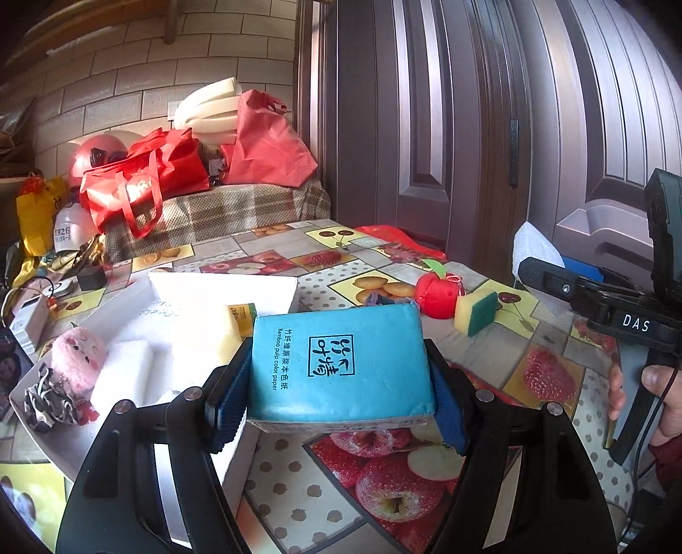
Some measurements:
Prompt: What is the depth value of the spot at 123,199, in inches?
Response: 19.6

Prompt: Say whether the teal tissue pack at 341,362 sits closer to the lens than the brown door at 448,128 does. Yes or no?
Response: yes

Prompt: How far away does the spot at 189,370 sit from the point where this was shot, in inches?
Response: 8.3

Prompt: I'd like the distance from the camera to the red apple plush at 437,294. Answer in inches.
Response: 11.5

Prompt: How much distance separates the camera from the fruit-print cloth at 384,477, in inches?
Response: 5.2

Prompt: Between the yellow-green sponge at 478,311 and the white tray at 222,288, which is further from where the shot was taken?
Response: white tray

